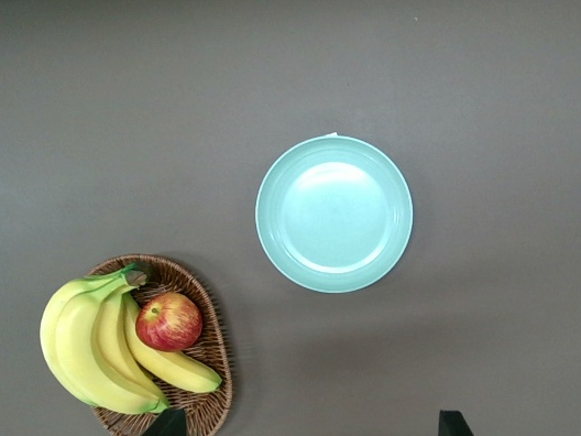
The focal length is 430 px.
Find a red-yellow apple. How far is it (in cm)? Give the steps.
Location: (170, 322)
Endpoints: (136, 321), (201, 321)
Span in the image = 201 - 136 = 65 px
Actual span ≈ 7.7 cm
Distance from the camera = focal length × actual span / span in the image = 430 × 7.7 / 65 = 50.9 cm
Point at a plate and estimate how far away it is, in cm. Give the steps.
Location: (333, 211)
Endpoints: (319, 138), (349, 290)
Span in the image = √((349 - 319)² + (290 - 138)²) = 155 px
Actual span ≈ 19.6 cm
Distance from the camera = focal length × actual span / span in the image = 430 × 19.6 / 155 = 54.4 cm
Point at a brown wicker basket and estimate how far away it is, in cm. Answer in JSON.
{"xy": [207, 410], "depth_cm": 58.5}
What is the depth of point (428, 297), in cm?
56.9
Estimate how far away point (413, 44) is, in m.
0.525
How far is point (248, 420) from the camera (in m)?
0.607
